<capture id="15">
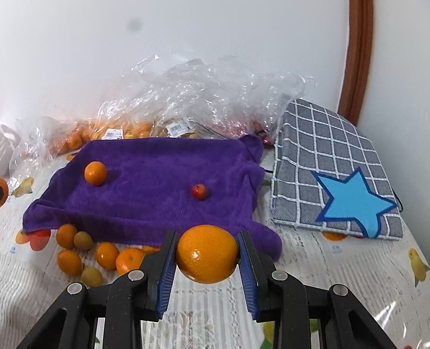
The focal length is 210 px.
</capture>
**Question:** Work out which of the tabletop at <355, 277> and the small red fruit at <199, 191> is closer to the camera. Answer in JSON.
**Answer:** {"estimate": "tabletop"}

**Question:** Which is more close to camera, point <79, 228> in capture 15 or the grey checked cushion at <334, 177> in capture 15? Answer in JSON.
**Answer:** {"estimate": "point <79, 228> in capture 15"}

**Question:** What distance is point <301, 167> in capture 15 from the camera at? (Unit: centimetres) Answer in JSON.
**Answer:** {"estimate_cm": 33.7}

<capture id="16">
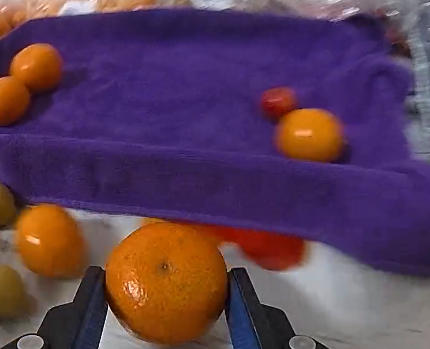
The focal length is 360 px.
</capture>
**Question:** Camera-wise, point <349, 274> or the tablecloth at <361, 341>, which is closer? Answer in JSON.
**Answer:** {"estimate": "tablecloth at <361, 341>"}

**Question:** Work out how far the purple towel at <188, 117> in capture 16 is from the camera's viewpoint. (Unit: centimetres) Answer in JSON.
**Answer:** {"estimate_cm": 22.9}

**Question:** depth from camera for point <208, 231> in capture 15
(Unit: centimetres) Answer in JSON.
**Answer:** {"estimate_cm": 10.7}

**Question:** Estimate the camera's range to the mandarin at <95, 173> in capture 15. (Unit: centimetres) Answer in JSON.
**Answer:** {"estimate_cm": 30.9}

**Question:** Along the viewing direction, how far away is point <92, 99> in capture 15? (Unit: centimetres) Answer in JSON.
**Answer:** {"estimate_cm": 48.3}

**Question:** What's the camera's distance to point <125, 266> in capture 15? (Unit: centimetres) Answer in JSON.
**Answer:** {"estimate_cm": 18.9}

